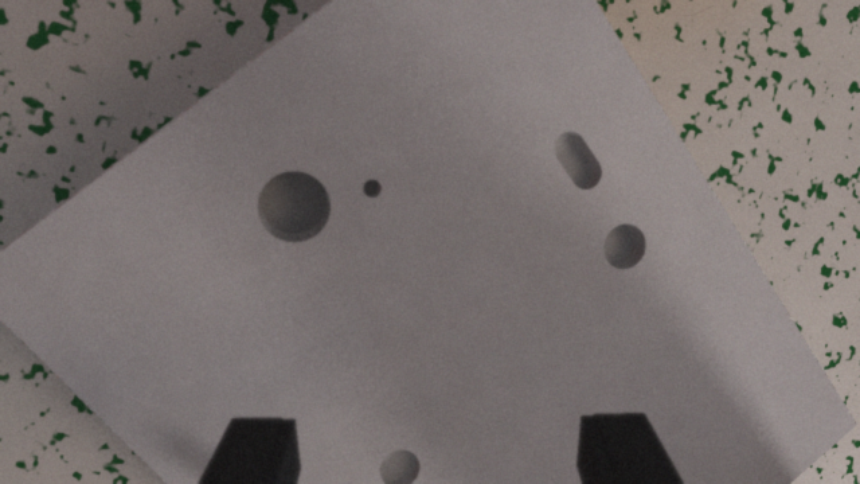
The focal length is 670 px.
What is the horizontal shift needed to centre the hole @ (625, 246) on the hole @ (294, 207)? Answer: About 3.4 in.
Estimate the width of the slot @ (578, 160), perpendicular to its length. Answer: About 0.3 in.
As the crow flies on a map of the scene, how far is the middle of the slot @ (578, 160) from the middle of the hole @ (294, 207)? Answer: About 2.9 in.
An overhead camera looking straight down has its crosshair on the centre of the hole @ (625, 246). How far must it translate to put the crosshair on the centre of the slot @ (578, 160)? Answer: About 1.1 in.
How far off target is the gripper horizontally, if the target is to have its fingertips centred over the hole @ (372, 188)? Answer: About 1.5 in.
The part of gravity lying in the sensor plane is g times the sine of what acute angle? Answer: About 15 degrees.
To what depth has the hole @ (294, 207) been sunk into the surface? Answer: About 0.6 in.
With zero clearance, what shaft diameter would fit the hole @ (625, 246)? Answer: About 0.5 in.
